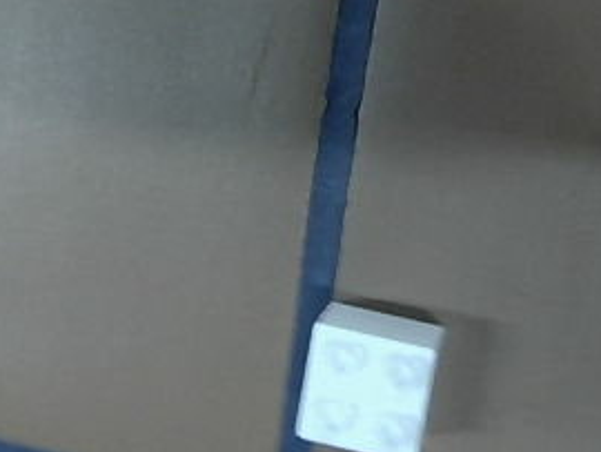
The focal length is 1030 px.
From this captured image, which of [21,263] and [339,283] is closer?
[339,283]

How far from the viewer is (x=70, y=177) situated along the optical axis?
0.292 meters

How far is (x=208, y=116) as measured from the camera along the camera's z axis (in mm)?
277

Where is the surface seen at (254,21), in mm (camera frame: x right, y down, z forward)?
(-12, -53, 267)

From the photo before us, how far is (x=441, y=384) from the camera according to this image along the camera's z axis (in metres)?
0.276

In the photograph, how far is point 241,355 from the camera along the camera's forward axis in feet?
0.954

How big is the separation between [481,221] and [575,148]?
0.031m

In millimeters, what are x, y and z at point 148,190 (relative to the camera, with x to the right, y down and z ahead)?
(-40, -10, 287)

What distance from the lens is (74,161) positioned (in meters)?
0.291

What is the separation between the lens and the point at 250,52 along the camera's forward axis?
0.270m

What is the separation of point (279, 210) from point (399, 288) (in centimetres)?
3.8

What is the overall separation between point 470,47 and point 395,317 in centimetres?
7.4

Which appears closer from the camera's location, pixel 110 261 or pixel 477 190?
pixel 477 190

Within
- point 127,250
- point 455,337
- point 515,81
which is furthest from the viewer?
point 127,250

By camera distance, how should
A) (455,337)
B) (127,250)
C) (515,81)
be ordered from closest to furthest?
(515,81), (455,337), (127,250)

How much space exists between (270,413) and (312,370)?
0.088ft

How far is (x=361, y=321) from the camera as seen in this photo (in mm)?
272

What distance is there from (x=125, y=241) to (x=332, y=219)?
5.8cm

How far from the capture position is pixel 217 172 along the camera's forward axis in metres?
0.280

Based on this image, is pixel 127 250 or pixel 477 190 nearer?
pixel 477 190

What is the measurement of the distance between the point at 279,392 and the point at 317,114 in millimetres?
78

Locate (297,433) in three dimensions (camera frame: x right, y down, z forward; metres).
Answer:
(0.000, 0.056, 0.292)

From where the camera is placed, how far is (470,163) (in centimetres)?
26.0
